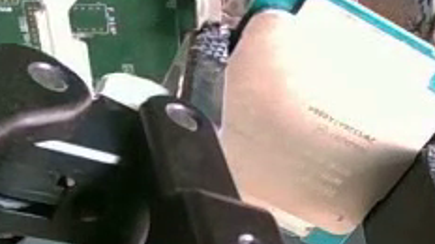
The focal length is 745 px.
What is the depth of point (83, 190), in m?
0.106
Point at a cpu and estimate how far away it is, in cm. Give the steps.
Pixel: (347, 93)
Endpoints: (228, 61), (407, 166)
Apparent size = sqrt((407 - 228)**2 + (166 - 61)**2) = 208 px
Physical size ~ 4.3 cm
Distance = focal length * physical size / apparent size = 745 * 4.3 / 208 = 15.4 cm
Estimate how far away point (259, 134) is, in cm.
14.9
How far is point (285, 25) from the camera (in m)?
0.136
